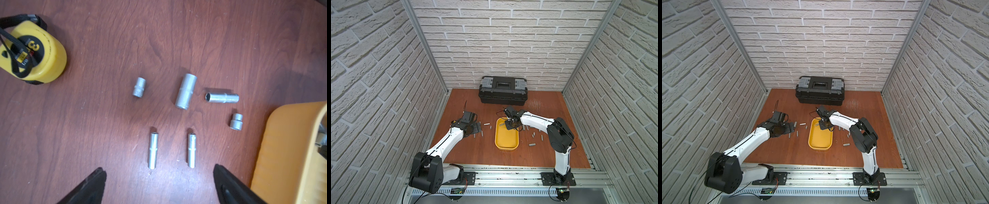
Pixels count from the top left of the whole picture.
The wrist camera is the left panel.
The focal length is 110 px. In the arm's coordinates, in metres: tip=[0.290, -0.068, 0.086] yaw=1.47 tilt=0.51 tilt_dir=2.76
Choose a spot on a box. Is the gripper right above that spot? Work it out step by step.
Box: at (289, 146)
Spot straight below the gripper: (154, 144)
Gap right in the picture ≈ 0.177 m
Gap up in the picture ≈ -0.001 m
Picture right, in the arm's axes = (cos(yaw), sin(yaw)) = (cos(1.47), sin(1.47)) = (0.101, 0.995)
Picture up, in the arm's axes = (-sin(yaw), cos(yaw)) = (-0.995, 0.101)
Move = gap right · picture right + gap up · picture up = 0.177 · (0.101, 0.995) + (-0.001) · (-0.995, 0.101) = (0.019, 0.176) m
Target = tip + move = (0.290, -0.068) + (0.019, 0.176) = (0.309, 0.108) m
Distance to move = √(0.019² + 0.176²) = 0.177 m
Lined up (within 0.02 m)? 0.177 ≥ 0.02, so no
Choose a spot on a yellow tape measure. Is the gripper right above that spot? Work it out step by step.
Yellow tape measure: at (29, 52)
Spot straight below the gripper: (154, 144)
Gap right in the picture ≈ -0.134 m
Gap up in the picture ≈ 0.103 m
Picture right, in the arm's axes = (cos(yaw), sin(yaw)) = (cos(1.47), sin(1.47)) = (0.101, 0.995)
Picture up, in the arm's axes = (-sin(yaw), cos(yaw)) = (-0.995, 0.101)
Move = gap right · picture right + gap up · picture up = -0.134 · (0.101, 0.995) + 0.103 · (-0.995, 0.101) = (-0.116, -0.123) m
Target = tip + move = (0.290, -0.068) + (-0.116, -0.123) = (0.174, -0.191) m
Distance to move = √((-0.116)² + (-0.123)²) = 0.169 m
Lined up (within 0.02 m)? 0.169 ≥ 0.02, so no
